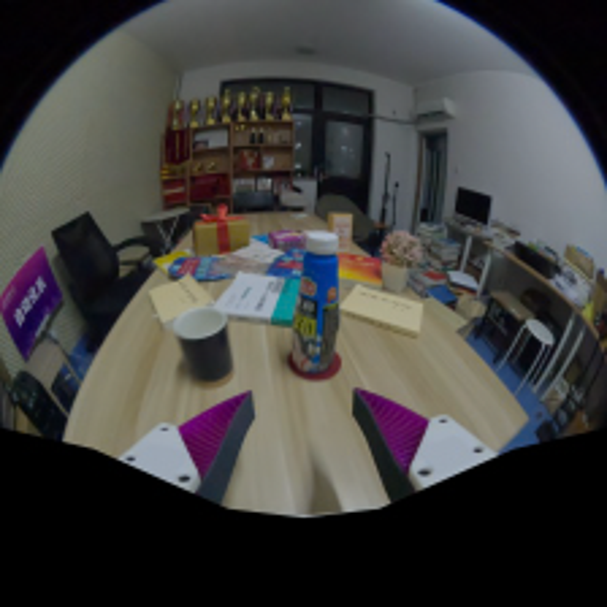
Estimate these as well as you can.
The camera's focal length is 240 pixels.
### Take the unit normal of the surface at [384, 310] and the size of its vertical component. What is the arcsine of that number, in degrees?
89

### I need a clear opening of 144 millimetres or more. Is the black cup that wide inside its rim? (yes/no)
No

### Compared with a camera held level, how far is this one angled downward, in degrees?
30

